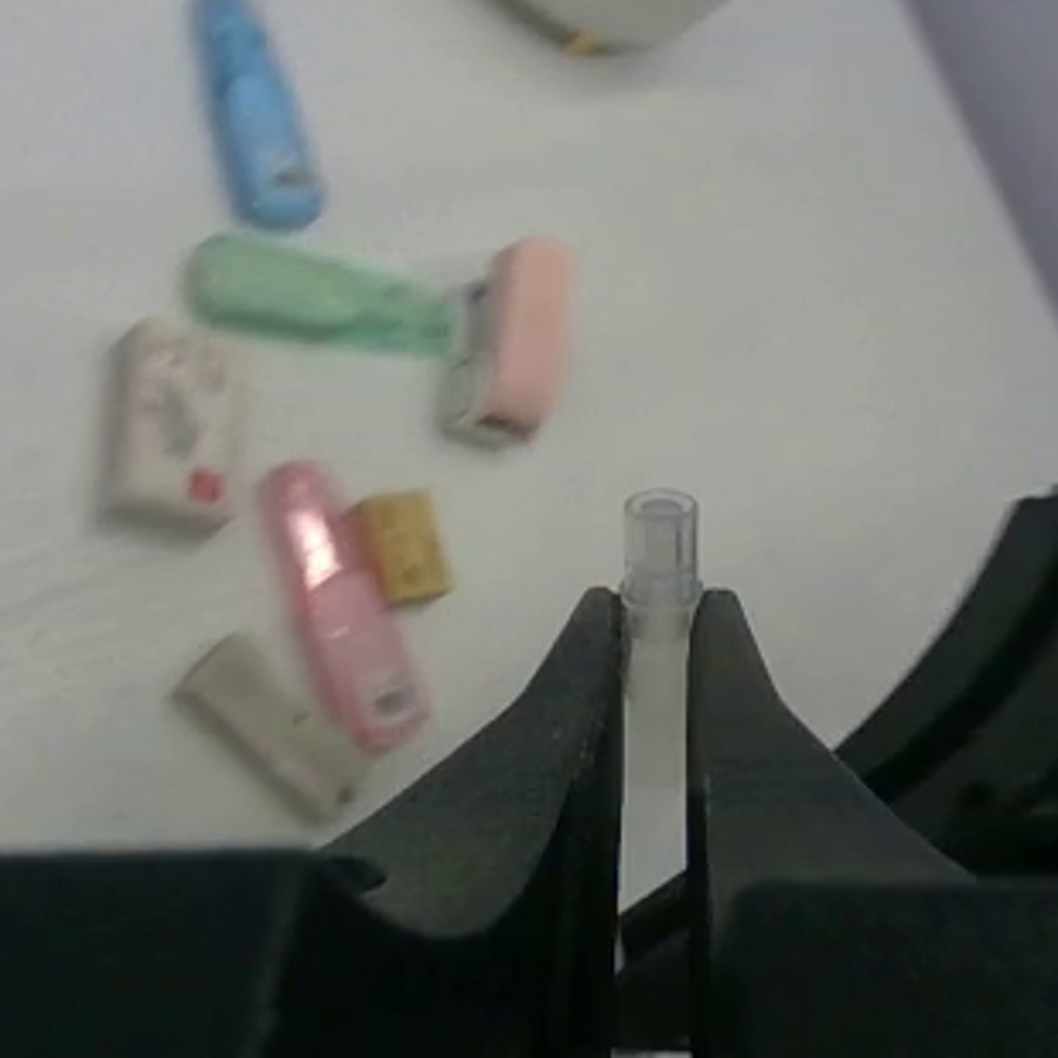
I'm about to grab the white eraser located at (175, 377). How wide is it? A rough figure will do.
About 3 centimetres across.

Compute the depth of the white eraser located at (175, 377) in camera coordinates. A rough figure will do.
Roughly 36 centimetres from the viewpoint.

